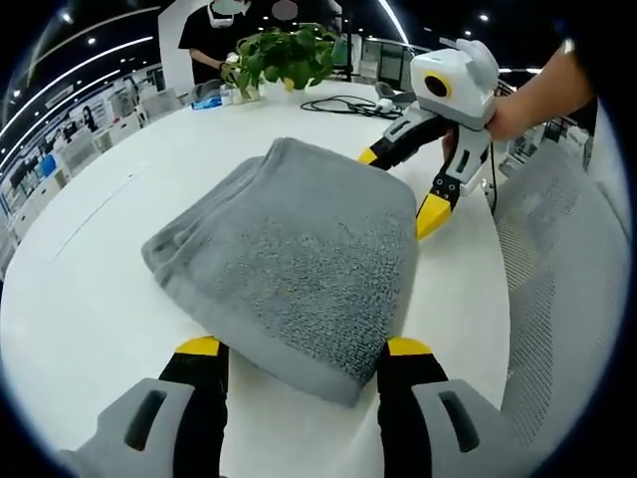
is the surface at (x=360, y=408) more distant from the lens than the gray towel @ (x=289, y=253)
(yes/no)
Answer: No
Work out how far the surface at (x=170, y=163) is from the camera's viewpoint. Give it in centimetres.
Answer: 30.0
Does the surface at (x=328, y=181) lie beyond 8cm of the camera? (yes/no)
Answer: Yes
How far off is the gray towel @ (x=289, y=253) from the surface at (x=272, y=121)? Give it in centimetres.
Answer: 41.1
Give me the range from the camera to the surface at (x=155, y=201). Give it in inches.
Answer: 8.8
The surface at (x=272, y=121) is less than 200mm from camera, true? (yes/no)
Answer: No
